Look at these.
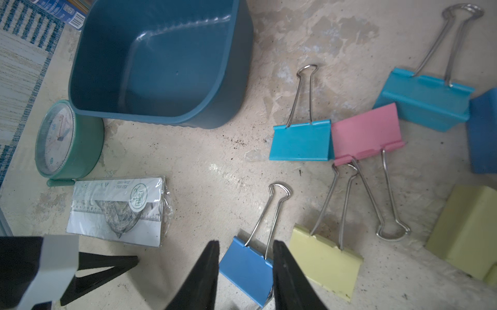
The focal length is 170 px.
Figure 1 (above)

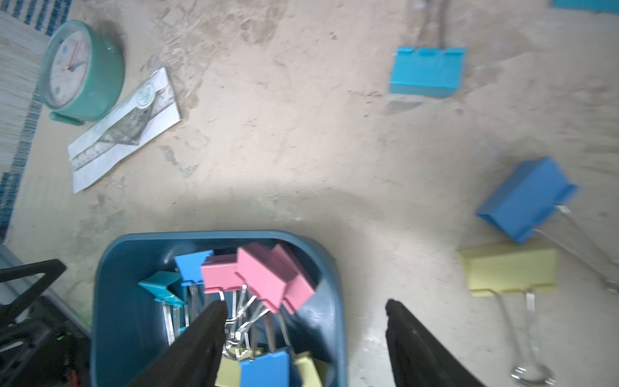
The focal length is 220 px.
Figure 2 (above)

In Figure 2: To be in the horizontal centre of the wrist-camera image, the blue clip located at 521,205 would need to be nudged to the left.
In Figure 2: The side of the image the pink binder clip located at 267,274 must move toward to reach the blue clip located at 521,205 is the right.
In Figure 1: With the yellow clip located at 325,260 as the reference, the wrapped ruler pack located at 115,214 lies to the left in the picture.
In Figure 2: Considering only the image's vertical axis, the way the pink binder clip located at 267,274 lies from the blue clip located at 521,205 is down.
